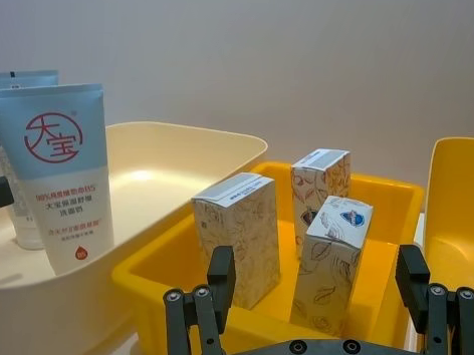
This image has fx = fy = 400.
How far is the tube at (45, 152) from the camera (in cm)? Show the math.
Actual size ≈ 14.5 cm
Endpoints: (41, 88), (54, 269)
Apparent size = √((54 - 41)² + (269 - 88)²) = 181 px
Distance = focal length × actual size / apparent size = 400 × 14.5 / 181 = 32.0 cm
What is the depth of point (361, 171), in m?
0.521
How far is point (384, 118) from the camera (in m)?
0.483
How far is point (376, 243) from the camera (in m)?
0.423
